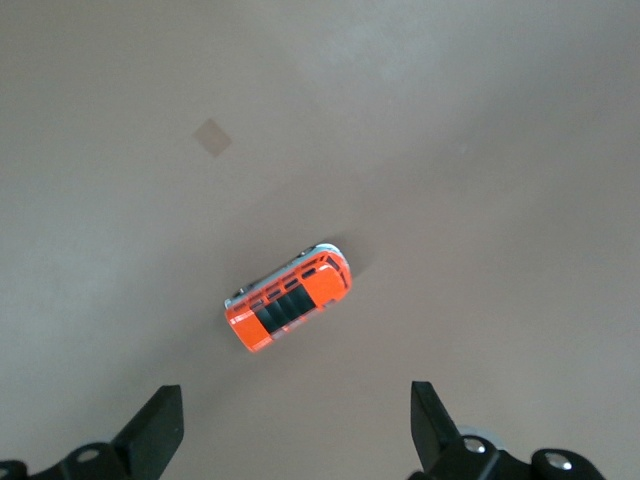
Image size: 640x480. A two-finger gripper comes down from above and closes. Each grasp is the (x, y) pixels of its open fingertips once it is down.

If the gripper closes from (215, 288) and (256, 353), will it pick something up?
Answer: No

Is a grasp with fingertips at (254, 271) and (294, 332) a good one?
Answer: Yes

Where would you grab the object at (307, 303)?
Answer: [[260, 259], [318, 324]]

